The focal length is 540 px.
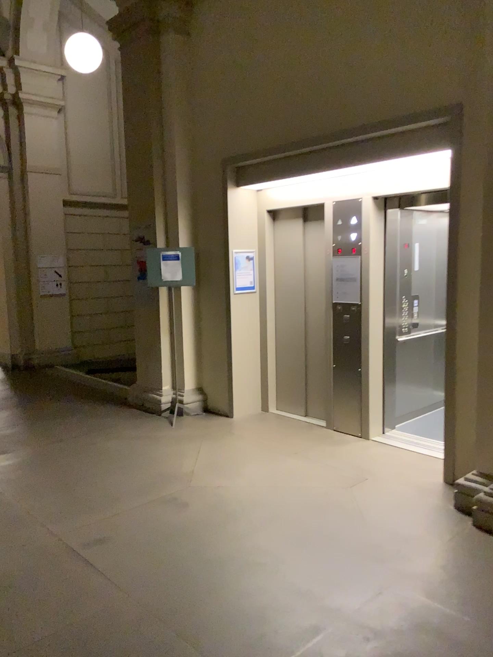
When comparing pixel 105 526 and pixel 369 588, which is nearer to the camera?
pixel 369 588

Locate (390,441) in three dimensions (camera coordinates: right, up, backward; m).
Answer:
(1.31, -1.08, -4.91)

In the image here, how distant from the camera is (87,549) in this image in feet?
10.3

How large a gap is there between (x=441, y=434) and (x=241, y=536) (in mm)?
1738

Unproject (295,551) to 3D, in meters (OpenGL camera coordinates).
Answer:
(0.28, -1.30, -3.08)

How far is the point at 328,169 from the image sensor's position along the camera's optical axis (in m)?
4.63

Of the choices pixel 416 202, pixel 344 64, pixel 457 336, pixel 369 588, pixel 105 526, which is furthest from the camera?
pixel 416 202

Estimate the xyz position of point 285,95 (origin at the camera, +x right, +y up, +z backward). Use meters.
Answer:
(0.35, 1.99, -4.79)

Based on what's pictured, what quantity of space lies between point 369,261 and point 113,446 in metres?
2.84

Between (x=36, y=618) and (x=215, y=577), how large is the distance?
0.88 m

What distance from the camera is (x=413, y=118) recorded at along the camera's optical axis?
396cm

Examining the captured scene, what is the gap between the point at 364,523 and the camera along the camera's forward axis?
3395 millimetres

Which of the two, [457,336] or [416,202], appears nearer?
[457,336]

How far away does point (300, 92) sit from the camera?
4.68 m

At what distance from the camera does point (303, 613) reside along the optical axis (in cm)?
255

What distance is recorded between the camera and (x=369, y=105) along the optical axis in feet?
13.8

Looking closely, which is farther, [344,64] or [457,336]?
[344,64]

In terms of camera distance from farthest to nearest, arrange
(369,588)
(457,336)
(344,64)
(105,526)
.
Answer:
(344,64) → (457,336) → (105,526) → (369,588)

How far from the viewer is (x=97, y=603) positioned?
265 cm

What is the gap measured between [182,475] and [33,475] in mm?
1169

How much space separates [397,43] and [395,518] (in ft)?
10.9

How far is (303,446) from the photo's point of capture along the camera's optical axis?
487 cm

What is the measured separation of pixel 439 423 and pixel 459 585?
7.69 feet
